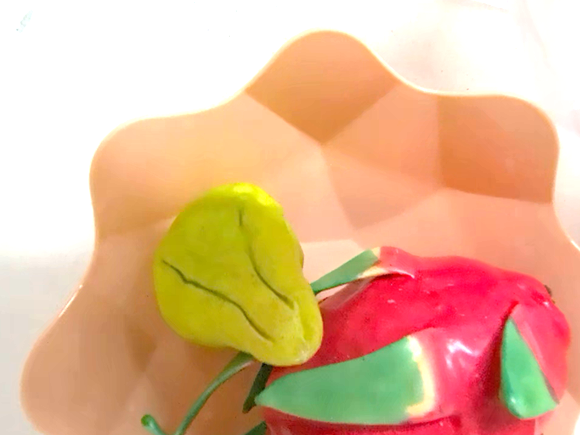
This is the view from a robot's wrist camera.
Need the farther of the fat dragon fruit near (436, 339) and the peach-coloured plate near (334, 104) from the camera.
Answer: I'd go with the peach-coloured plate.
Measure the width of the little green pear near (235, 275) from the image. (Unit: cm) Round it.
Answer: Approximately 7 centimetres.
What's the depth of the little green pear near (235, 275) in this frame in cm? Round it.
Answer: Close to 15 centimetres.
